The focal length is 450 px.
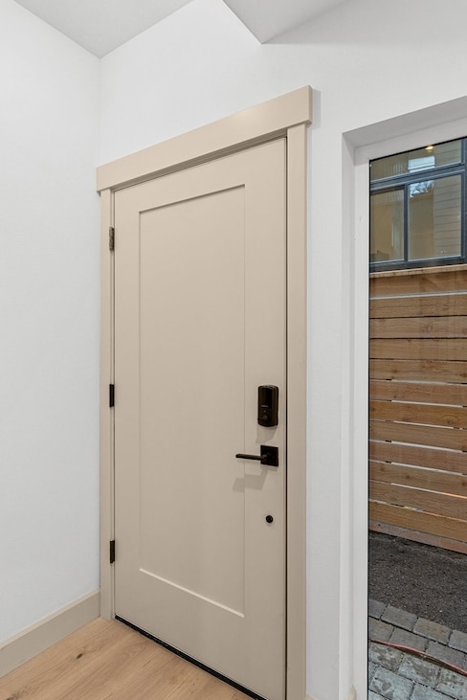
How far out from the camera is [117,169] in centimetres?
212

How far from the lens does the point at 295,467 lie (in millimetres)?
1577

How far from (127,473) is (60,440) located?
0.35 metres

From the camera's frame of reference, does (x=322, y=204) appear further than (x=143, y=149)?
No

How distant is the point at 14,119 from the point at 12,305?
79cm

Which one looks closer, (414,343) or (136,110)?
(414,343)

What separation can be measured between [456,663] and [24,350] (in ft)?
6.48

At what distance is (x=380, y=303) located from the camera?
1587 mm

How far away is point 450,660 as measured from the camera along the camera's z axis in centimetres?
146

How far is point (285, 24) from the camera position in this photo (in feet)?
5.25

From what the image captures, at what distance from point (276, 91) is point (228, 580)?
1867mm

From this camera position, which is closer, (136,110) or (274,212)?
(274,212)

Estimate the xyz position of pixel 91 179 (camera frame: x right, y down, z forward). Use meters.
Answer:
(-0.70, -0.84, 2.21)

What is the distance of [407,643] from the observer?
1.54 metres

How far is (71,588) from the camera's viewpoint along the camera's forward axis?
6.81 feet

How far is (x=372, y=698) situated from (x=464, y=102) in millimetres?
1981

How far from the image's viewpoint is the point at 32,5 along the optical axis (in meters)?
1.92

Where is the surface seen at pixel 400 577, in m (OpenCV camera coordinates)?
(0.58, 0.79, 1.54)

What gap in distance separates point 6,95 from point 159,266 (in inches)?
36.6

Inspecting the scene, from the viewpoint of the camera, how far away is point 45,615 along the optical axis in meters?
1.97

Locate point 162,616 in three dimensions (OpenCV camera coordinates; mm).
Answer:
(-321, 1196, 1970)
